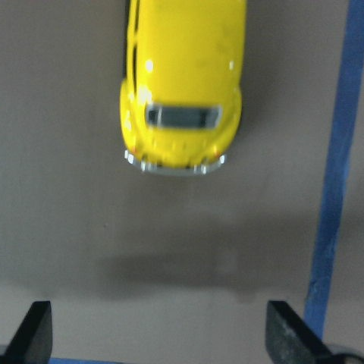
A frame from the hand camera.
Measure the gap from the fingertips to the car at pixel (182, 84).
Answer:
Looks like 101 mm.
